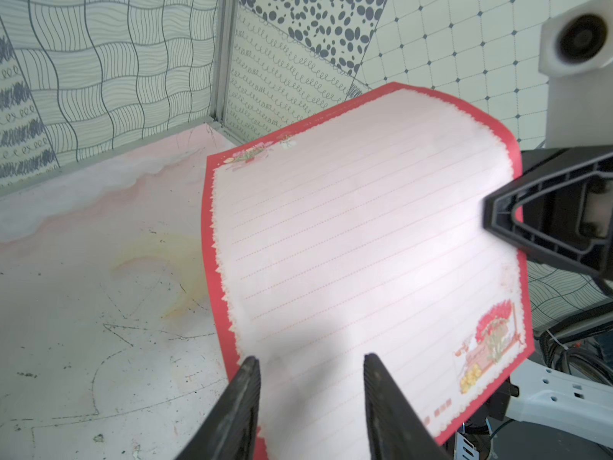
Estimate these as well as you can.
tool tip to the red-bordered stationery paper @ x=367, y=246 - 5.5 centimeters
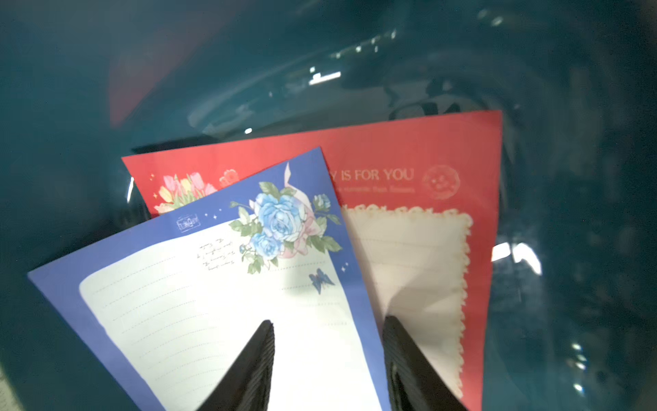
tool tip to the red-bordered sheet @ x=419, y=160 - 7.3 centimeters
